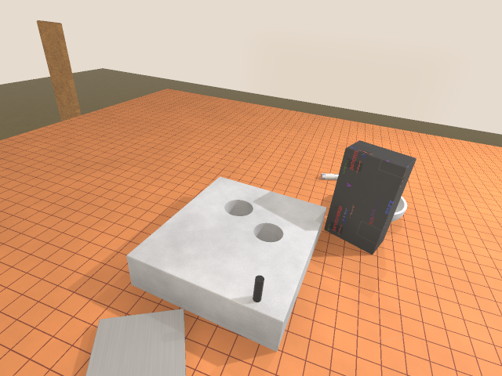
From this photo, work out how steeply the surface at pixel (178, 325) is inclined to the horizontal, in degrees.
0
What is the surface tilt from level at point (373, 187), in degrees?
90
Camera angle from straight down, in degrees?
60
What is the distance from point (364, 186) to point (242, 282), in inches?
7
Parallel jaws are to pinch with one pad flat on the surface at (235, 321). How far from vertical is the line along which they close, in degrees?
90
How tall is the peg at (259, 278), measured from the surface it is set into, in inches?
1
